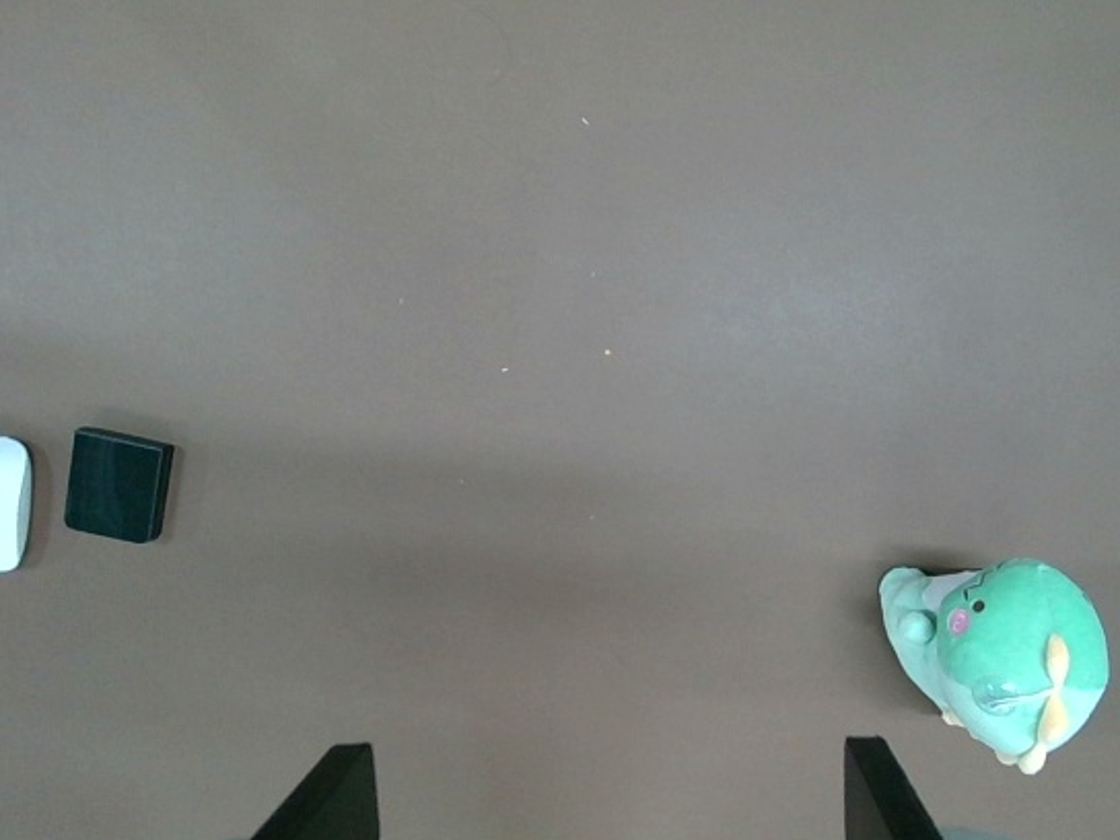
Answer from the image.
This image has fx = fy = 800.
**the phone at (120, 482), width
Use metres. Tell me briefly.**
Roughly 0.078 meters.

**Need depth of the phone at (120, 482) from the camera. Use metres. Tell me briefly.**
0.639 meters or so.

